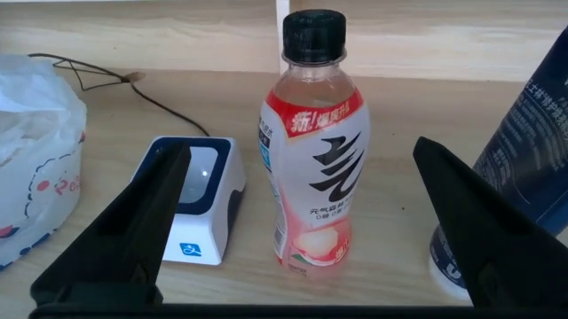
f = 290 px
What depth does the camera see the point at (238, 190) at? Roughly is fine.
approximately 30 centimetres
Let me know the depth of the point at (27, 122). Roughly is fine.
approximately 28 centimetres
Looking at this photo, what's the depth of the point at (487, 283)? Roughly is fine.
approximately 8 centimetres
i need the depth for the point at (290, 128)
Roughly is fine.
approximately 14 centimetres
